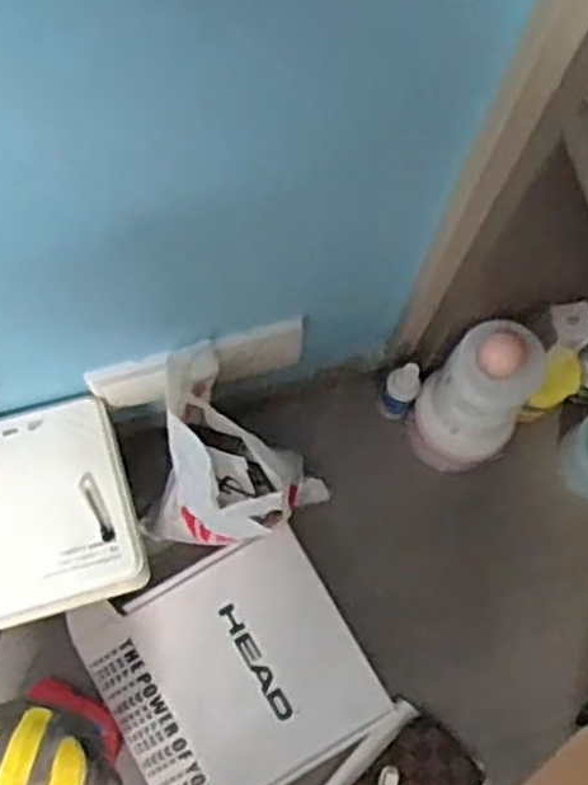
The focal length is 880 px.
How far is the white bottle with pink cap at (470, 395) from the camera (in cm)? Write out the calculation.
Endpoints: (518, 322), (435, 468)
Actual size ≈ 13.7 cm
Size in the image = √((518 − 435)² + (468 − 322)²) = 168 px
Depth = focal length × actual size / size in the image = 880 × 13.7 / 168 = 71.8 cm
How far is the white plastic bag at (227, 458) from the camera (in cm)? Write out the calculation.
Endpoints: (213, 343), (213, 549)
Actual size ≈ 16.8 cm
Size in the image = 549 − 343 = 206 px
Depth = focal length × actual size / size in the image = 880 × 16.8 / 206 = 71.8 cm
